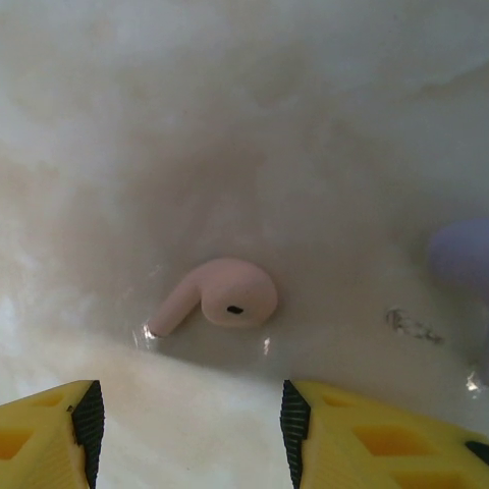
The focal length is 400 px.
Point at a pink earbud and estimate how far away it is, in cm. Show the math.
Location: (216, 295)
Edge pixels: (206, 263), (213, 322)
Size in the image = √((213 - 206)² + (322 - 263)²) = 59 px
Actual size ≈ 1.4 cm
Depth = focal length · actual size / size in the image = 400 · 1.4 / 59 = 9.5 cm
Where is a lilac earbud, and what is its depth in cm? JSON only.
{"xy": [474, 267], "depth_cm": 6.6}
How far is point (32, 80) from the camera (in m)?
0.097
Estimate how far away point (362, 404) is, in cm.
7.6
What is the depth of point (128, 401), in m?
0.113
